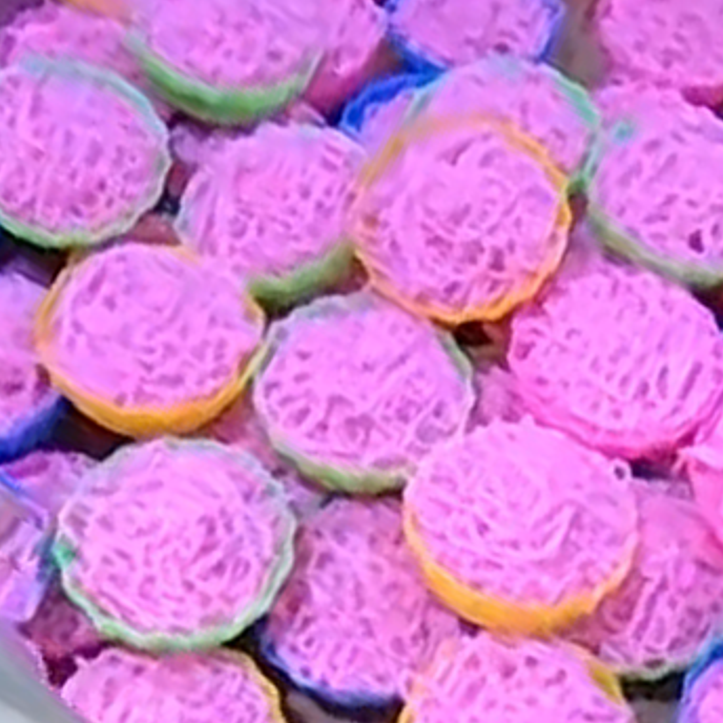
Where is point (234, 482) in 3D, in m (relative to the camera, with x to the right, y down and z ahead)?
(-0.034, 0.033, 0.432)

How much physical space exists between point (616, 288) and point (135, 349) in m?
0.138

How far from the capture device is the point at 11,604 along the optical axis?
417 millimetres

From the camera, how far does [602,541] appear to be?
41.1cm

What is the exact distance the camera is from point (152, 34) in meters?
0.517

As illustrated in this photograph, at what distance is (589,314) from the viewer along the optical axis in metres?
0.456

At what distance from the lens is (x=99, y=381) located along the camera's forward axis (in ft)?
1.455

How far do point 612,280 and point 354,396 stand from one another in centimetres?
8.7

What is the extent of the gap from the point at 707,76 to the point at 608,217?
0.100 meters

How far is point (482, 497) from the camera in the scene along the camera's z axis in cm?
41.5

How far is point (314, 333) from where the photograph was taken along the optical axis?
45.4 centimetres

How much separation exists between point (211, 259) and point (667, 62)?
0.604 feet

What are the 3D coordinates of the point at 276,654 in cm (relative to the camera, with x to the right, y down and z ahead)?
(-2.3, 7.9, 42.8)

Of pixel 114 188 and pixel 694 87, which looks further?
pixel 694 87

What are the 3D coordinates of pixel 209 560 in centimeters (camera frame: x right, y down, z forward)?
(-3.9, 5.2, 41.6)

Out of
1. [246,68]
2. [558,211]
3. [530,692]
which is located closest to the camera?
[530,692]

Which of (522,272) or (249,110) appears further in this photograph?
(249,110)

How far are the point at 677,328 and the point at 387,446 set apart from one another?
0.089 m

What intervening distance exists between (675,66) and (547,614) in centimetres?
22.9

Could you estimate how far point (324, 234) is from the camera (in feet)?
1.571

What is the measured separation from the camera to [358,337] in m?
0.447

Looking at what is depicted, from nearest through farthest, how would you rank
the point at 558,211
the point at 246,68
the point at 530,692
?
the point at 530,692 < the point at 558,211 < the point at 246,68

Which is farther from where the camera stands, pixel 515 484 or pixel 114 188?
pixel 114 188
